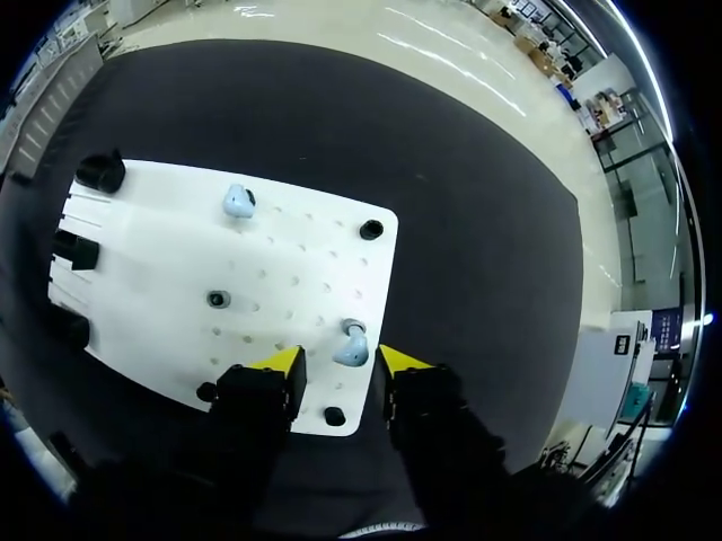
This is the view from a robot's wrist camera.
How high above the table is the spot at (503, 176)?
It's 0.0 centimeters up.

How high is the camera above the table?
The camera is at 14.7 centimeters.

